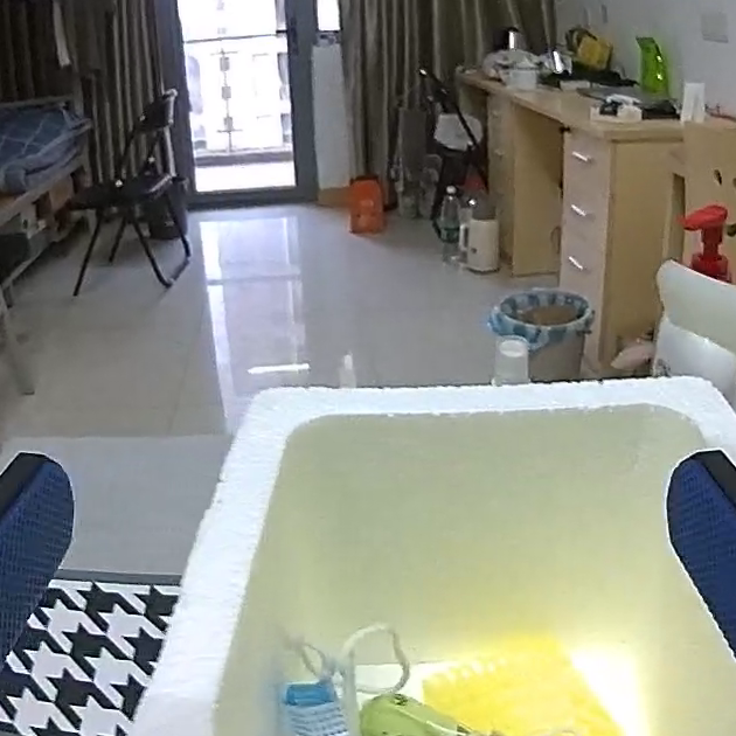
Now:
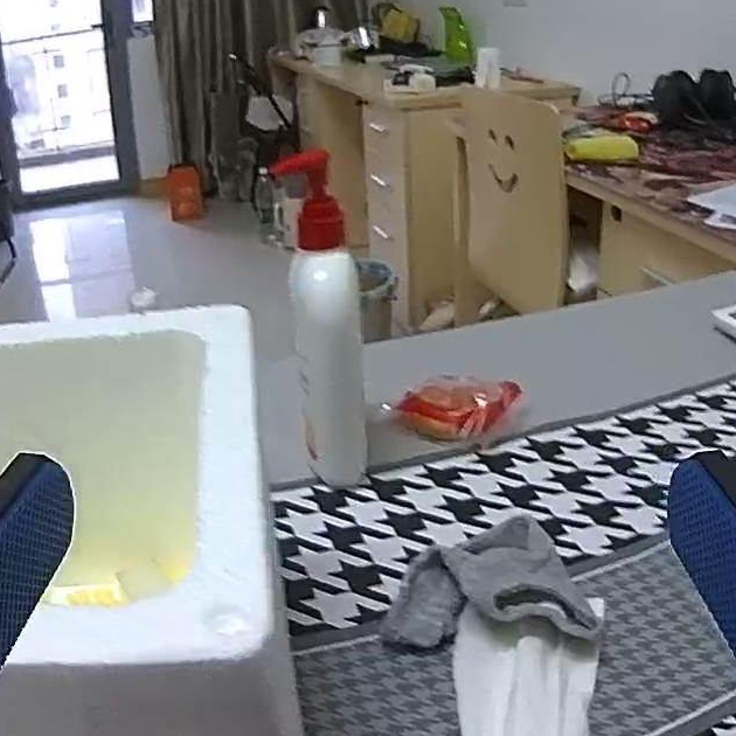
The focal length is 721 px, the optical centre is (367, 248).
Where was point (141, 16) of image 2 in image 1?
[327, 25]
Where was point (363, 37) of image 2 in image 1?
[558, 62]
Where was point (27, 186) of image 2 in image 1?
[201, 185]
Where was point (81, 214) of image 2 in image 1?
[255, 217]
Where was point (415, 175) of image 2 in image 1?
[619, 208]
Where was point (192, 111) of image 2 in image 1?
[376, 124]
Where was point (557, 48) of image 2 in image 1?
out of view
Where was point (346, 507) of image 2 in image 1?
hidden
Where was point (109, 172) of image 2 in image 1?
[285, 178]
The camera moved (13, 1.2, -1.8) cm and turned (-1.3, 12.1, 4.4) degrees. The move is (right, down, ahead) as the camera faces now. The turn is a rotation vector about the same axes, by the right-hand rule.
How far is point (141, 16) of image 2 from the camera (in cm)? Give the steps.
Match in image 1: (327, 25)
Lens distortion: too large to triangulate
Depth by eye ≈ 363.6 cm
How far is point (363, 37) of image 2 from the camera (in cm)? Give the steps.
Match in image 1: (558, 62)
Lens distortion: too large to triangulate
Depth by eye ≈ 299.2 cm
